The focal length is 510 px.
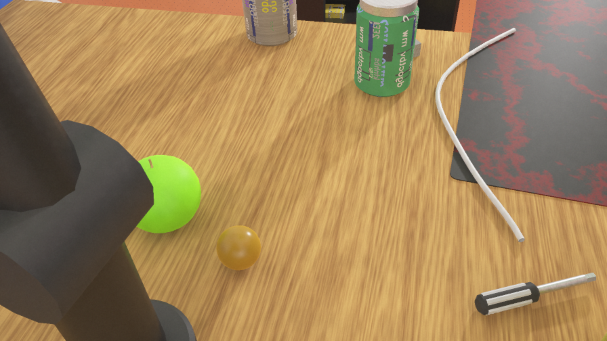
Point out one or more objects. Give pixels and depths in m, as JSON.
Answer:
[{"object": "screwdriver", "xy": [524, 293], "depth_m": 0.451}, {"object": "ball", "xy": [238, 247], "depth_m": 0.476}]

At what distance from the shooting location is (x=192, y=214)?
1.722 feet

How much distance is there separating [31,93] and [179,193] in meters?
0.26

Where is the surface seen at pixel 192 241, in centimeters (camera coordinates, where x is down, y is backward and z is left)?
(7.3, -53.2, 11.5)

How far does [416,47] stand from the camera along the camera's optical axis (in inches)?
30.09

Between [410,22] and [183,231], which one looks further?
[410,22]

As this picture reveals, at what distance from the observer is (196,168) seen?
2.010 ft

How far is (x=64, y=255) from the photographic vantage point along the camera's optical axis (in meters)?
0.26

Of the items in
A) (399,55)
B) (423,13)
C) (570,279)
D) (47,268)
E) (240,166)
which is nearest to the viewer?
(47,268)

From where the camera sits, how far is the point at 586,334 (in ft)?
1.45

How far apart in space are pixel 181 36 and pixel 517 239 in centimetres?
60.8

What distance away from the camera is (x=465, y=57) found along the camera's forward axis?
29.76 inches

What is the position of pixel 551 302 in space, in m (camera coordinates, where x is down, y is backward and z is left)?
(0.120, -0.465, -0.224)

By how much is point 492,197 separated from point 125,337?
0.39 meters

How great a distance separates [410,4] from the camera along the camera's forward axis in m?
0.62

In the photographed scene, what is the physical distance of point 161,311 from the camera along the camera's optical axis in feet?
1.42

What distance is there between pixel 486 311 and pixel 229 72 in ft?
1.63

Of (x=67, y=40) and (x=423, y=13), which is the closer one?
(x=67, y=40)
